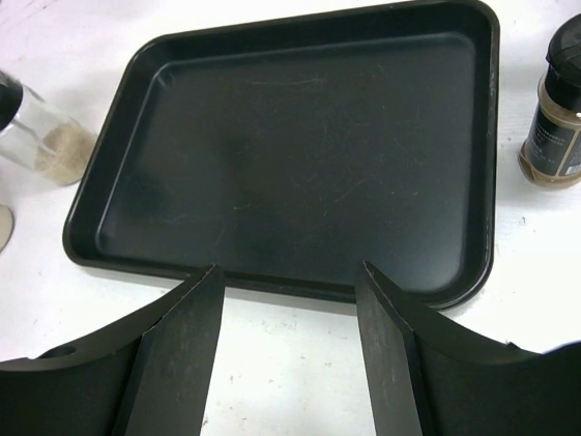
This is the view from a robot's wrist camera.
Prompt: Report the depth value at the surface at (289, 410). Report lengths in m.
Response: Depth: 0.259m.

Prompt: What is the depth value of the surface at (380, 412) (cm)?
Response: Approximately 10.6cm.

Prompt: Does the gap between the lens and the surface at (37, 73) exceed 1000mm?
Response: no

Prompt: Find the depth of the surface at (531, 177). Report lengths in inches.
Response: About 9.9in.

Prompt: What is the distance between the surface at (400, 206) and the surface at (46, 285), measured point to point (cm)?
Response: That's roughly 32.2cm.

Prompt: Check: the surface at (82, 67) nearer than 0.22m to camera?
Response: no

